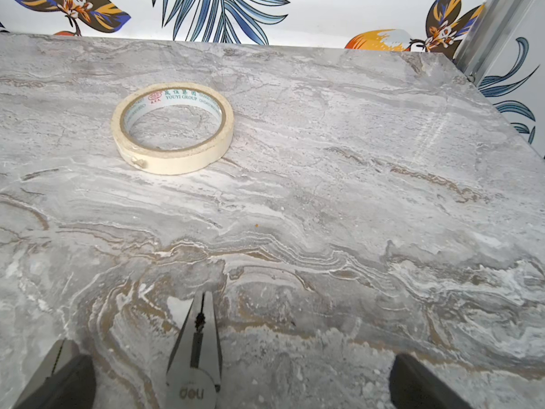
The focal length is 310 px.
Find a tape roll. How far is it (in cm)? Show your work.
Position in the image: (183, 161)
Edges: (111, 128), (233, 128)
Apparent span = 233 - 111 = 122 px
Actual span ≈ 9.3 cm
Depth = focal length × actual span / apparent span = 310 × 9.3 / 122 = 23.6 cm
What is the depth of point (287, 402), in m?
0.139
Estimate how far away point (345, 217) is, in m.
0.210
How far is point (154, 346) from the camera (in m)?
0.150
